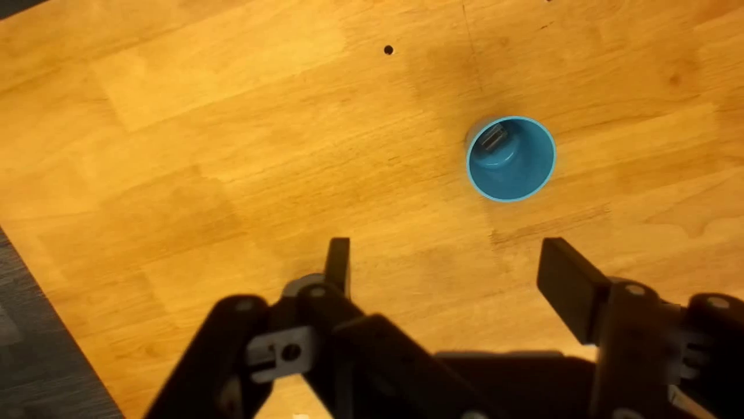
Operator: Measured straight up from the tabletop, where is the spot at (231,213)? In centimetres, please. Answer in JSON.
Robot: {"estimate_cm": 0.0}
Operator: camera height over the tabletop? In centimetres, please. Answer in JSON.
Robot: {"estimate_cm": 46.7}
